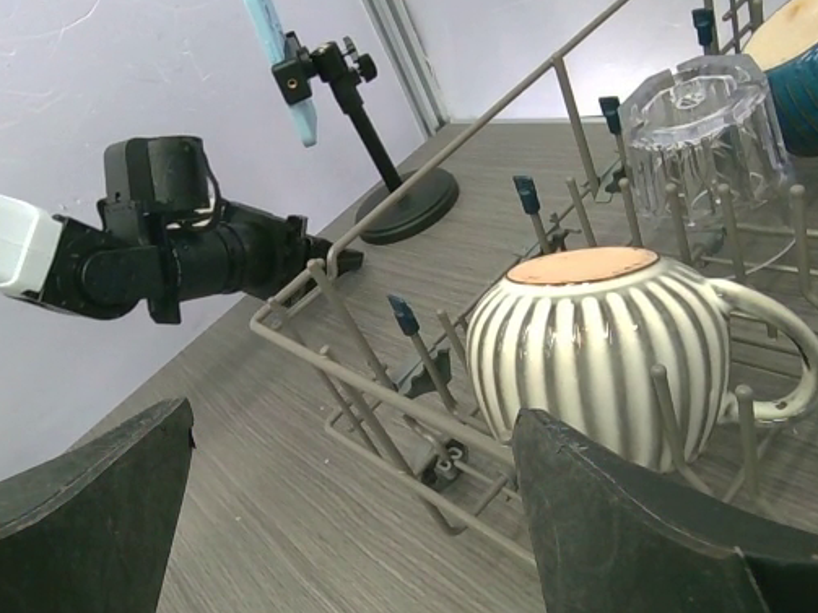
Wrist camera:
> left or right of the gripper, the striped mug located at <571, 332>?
right
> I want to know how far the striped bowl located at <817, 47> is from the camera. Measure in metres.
0.313
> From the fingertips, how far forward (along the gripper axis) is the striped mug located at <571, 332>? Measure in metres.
0.064
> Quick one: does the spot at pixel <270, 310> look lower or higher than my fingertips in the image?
higher
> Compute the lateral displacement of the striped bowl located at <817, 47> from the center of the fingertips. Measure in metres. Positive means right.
0.228
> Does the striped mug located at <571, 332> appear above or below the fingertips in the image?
above
